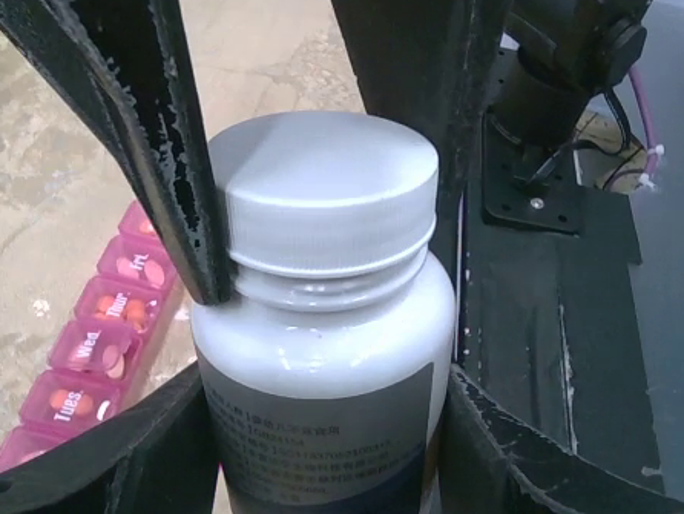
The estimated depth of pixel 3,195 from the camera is 15 in.
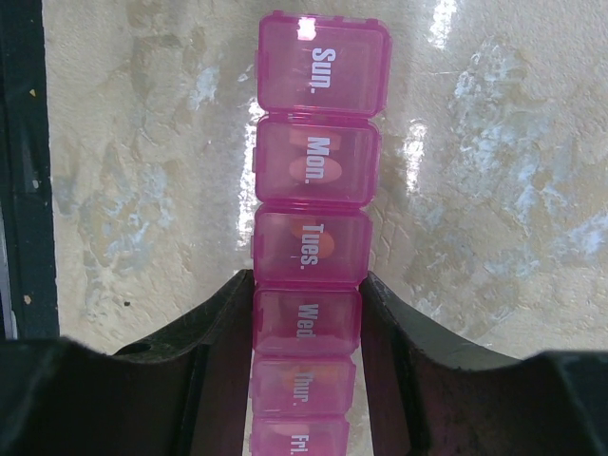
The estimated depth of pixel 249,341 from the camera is 5 in.
